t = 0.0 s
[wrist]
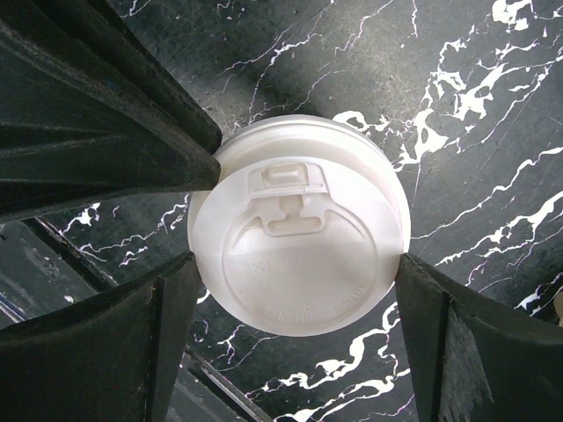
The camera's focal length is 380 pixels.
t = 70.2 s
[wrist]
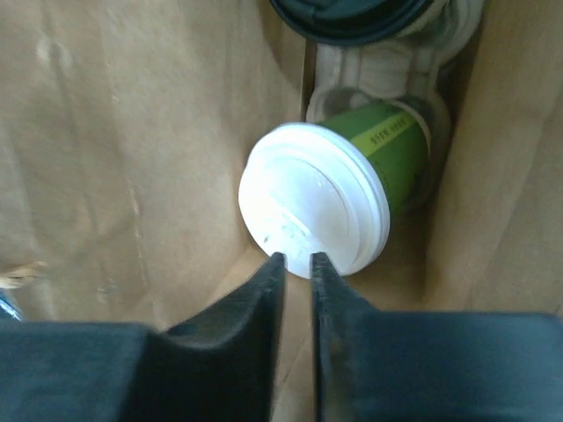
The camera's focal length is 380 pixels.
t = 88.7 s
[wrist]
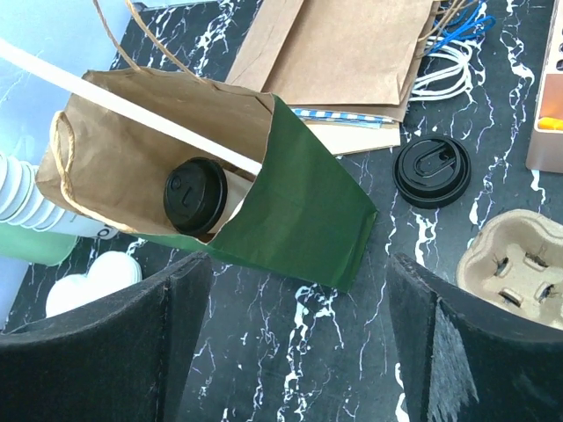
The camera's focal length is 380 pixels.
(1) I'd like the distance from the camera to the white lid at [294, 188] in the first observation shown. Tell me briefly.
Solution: Approximately 126 millimetres.
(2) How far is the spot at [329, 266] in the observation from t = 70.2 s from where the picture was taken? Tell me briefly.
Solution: I'd estimate 124 millimetres.
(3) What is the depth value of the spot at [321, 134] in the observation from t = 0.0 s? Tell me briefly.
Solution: Looks like 128 millimetres.
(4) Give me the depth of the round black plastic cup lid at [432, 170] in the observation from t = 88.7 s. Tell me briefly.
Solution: Close to 422 millimetres.
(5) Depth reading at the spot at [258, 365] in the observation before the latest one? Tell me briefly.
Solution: Roughly 82 millimetres.
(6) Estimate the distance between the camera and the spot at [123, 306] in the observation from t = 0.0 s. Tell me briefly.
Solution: It's about 92 millimetres away.
